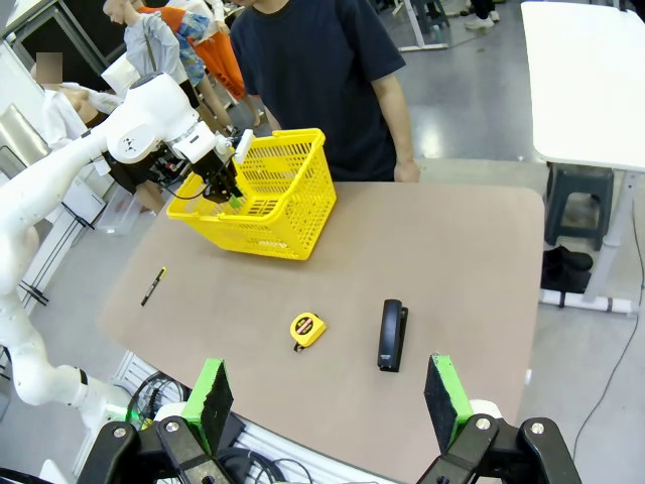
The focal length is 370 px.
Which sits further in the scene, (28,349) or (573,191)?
(573,191)

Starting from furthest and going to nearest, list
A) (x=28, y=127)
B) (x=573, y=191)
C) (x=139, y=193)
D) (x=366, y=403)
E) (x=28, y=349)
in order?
(x=28, y=127) > (x=139, y=193) > (x=573, y=191) > (x=28, y=349) > (x=366, y=403)

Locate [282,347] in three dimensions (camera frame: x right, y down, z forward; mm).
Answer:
(-79, 187, 698)

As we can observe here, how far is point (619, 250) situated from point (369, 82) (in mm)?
1406

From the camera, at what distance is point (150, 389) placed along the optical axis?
37.37 inches

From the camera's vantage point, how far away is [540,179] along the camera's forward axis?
1.73 m

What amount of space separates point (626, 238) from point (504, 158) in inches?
33.98

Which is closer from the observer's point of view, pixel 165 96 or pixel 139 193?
pixel 165 96

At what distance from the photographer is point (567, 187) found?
4.114 feet

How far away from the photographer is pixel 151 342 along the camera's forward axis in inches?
33.69

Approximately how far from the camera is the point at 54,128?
5.742 feet

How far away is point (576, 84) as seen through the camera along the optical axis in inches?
31.43

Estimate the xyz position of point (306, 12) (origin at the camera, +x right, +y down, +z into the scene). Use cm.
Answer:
(-3.7, -55.2, 72.0)

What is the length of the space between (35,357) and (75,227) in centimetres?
368.3

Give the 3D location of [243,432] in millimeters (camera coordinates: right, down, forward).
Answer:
(-186, 422, 773)

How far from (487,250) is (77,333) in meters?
3.16

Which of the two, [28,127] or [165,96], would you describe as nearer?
[165,96]

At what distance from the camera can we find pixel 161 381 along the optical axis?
94.8 centimetres

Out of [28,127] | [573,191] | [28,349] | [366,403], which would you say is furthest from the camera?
[28,127]

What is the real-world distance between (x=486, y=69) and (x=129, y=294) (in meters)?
2.90

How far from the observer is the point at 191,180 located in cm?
85.9

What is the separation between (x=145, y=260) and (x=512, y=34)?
351.6cm

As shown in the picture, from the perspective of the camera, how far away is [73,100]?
1.81 metres
